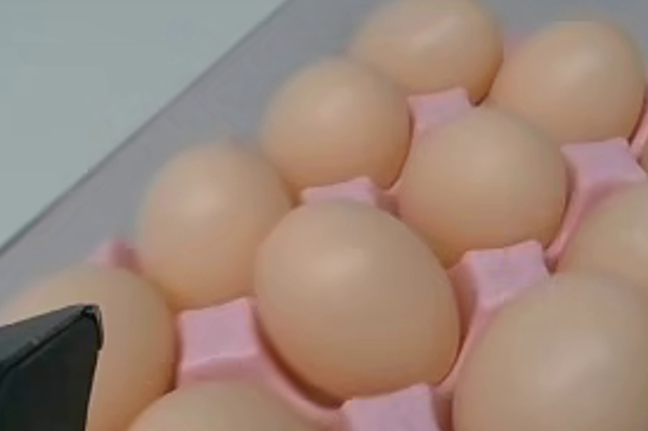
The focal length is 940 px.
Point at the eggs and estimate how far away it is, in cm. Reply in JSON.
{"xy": [355, 294], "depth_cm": 18.4}
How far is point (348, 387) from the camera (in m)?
0.186
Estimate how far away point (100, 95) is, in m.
0.328
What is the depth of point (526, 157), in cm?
20.8
